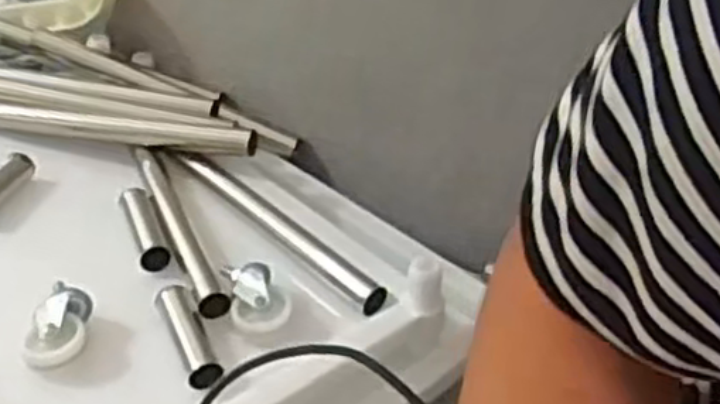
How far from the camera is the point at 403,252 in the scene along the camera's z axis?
0.707 metres

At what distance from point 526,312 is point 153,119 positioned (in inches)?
17.77

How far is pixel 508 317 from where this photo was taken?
1.215 ft

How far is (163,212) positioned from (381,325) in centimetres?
18.4

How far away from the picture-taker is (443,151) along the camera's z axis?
2.514 feet

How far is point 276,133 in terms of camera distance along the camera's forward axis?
807 mm

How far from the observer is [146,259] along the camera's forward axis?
0.652m

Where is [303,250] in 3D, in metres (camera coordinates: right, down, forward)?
(-0.039, 0.033, 0.664)

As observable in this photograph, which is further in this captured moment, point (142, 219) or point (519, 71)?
point (519, 71)

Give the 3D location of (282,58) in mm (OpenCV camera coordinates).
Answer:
(-63, -117, 786)

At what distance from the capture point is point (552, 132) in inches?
13.78

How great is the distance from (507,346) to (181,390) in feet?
0.847

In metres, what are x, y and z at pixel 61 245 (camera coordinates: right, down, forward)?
(-0.207, 0.030, 0.673)

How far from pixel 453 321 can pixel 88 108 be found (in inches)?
13.03

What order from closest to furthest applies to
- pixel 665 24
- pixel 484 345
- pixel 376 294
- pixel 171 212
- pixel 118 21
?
1. pixel 665 24
2. pixel 484 345
3. pixel 376 294
4. pixel 171 212
5. pixel 118 21

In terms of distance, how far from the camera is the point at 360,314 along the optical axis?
0.625 metres

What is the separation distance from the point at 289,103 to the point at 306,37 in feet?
0.195

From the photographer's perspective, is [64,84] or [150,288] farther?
[64,84]

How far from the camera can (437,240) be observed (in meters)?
0.771

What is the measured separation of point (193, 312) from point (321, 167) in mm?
226

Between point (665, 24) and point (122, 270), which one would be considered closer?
point (665, 24)

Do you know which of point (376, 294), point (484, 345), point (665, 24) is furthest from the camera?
point (376, 294)

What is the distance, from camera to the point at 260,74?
0.800 m
